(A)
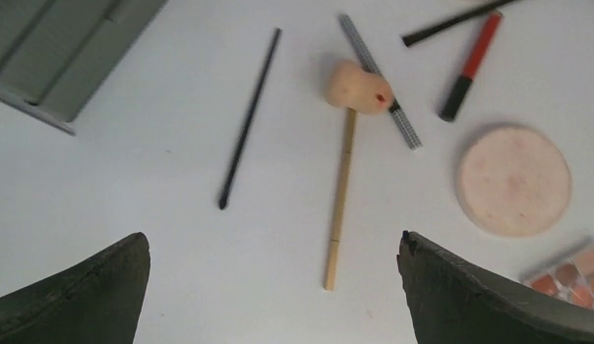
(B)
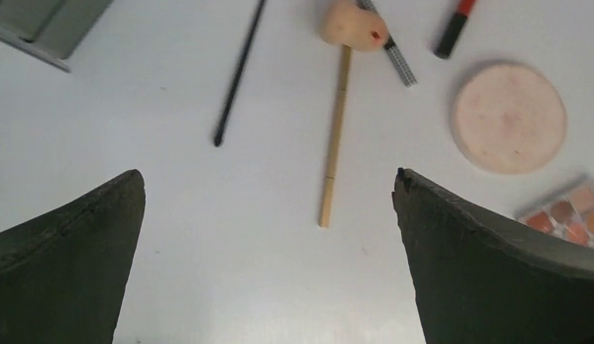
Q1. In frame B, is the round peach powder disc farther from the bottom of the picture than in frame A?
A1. yes

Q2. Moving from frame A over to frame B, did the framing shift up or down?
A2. down

